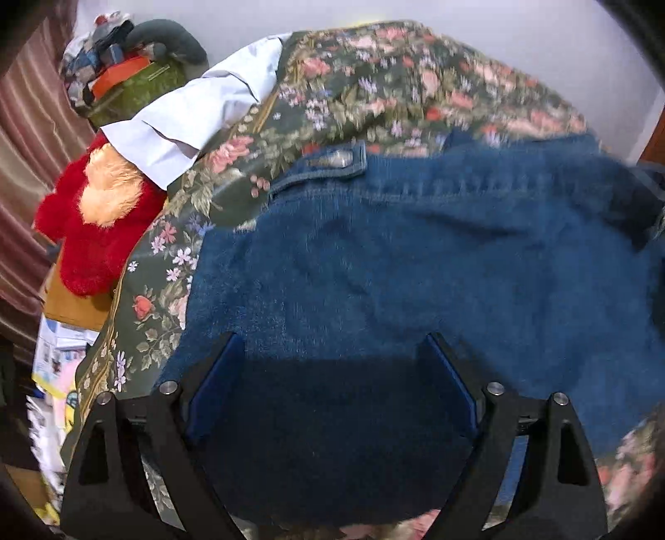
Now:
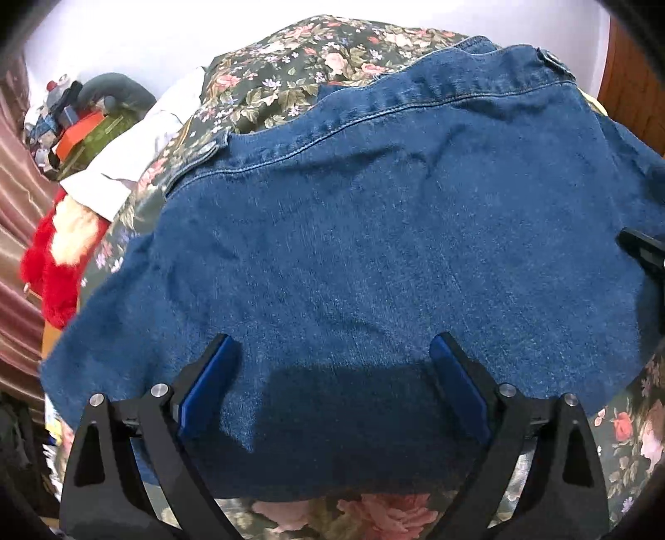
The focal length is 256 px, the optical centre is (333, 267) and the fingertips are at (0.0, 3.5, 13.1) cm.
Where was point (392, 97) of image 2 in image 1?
[529, 178]
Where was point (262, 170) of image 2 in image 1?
[402, 205]
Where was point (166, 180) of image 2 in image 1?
[256, 169]
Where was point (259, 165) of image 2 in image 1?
[400, 199]
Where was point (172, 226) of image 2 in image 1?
[281, 235]
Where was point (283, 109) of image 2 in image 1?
[386, 123]
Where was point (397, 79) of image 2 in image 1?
[535, 162]
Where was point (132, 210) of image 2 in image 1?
[209, 194]
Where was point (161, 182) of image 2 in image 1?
[249, 169]
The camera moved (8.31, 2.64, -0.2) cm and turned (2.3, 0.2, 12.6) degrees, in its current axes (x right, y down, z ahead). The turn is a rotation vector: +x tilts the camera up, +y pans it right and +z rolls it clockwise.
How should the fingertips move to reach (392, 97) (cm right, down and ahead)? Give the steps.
In image 1: (529, 178)
Lens distortion: too large to triangulate
Depth by eye ≈ 13.8 cm
Right of the camera ≈ 3.9 cm
Down from the camera ≈ -11.2 cm
Offset = (right, down, depth) − fingertips = (3.9, -11.2, 13.8) − (0.0, 3.5, 13.1) = (3.9, -14.7, 0.7) cm
Would the fingertips close on that exact spot? no
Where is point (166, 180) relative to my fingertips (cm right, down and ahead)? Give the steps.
In image 1: (256, 169)
Lens distortion: too large to triangulate
Depth by eye ≈ 19.9 cm
Right of the camera ≈ -16.3 cm
Down from the camera ≈ -8.5 cm
Offset = (right, down, depth) − fingertips = (-16.3, -8.5, 19.9) − (0.0, 3.5, 13.1) = (-16.3, -12.0, 6.8) cm
Would the fingertips close on that exact spot? no
